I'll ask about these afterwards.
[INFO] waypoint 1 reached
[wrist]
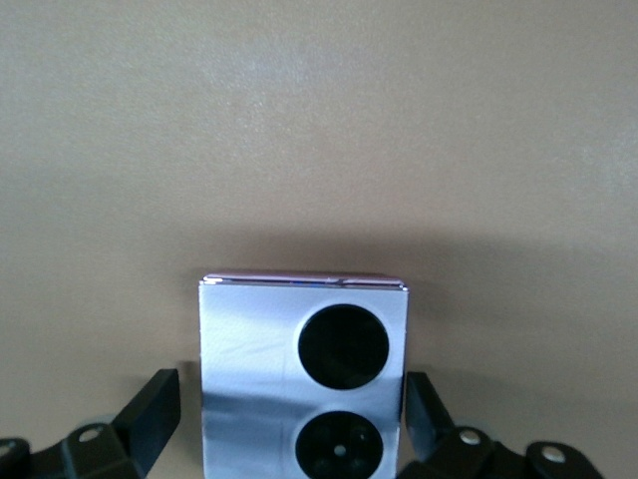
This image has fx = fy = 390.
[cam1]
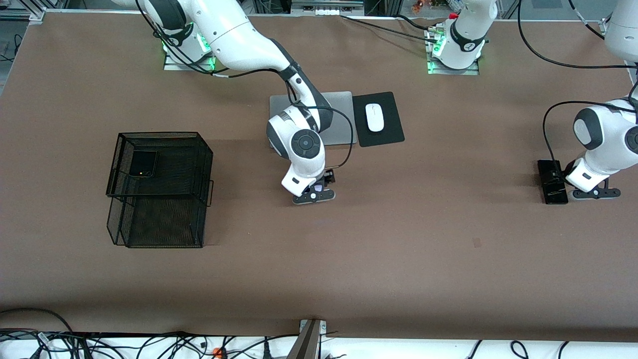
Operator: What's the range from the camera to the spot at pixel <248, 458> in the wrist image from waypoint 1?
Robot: Roughly 5.6 inches.
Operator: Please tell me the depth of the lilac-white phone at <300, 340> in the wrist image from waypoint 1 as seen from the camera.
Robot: Roughly 5.3 inches.
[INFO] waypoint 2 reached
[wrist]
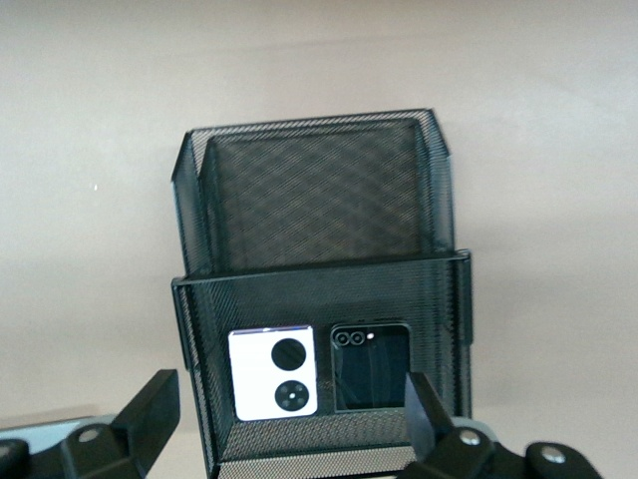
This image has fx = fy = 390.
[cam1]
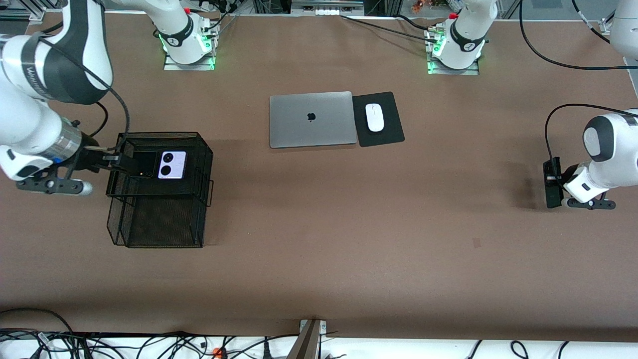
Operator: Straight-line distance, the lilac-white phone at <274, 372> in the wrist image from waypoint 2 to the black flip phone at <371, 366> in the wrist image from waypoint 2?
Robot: Roughly 3.4 inches.
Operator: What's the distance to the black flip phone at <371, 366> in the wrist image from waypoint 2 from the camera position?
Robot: Roughly 13.5 inches.
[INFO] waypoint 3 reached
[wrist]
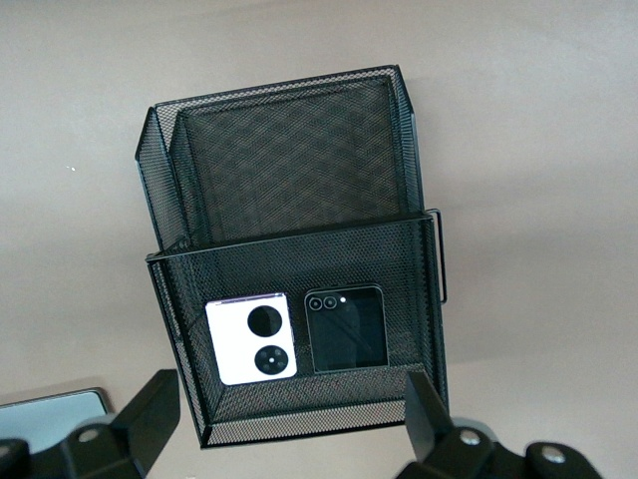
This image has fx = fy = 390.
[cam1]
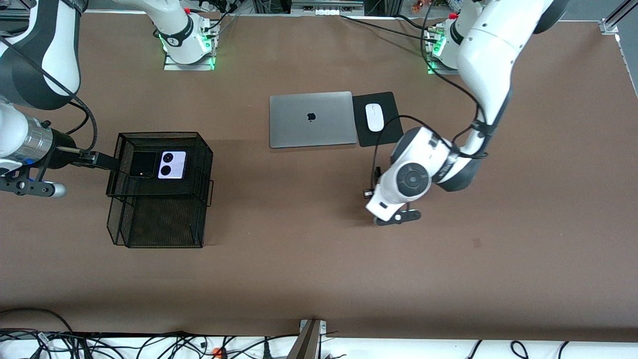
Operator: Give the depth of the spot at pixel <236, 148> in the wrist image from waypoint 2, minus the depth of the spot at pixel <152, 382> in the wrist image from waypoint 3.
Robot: 12.4 inches.
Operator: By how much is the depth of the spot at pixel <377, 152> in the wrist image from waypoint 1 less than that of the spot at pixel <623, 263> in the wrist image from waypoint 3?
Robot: 13.3 inches.
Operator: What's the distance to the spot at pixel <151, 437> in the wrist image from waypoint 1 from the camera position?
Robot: Roughly 4.9 inches.
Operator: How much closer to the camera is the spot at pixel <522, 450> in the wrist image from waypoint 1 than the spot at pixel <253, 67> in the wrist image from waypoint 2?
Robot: 10.9 inches.
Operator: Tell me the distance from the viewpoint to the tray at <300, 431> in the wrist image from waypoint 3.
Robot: Roughly 14.9 inches.
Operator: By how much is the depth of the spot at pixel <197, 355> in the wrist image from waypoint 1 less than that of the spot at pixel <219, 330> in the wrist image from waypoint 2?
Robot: 10.5 inches.
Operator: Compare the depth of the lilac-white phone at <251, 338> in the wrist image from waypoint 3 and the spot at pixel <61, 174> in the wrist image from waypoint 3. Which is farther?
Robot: The spot at pixel <61, 174> in the wrist image from waypoint 3.
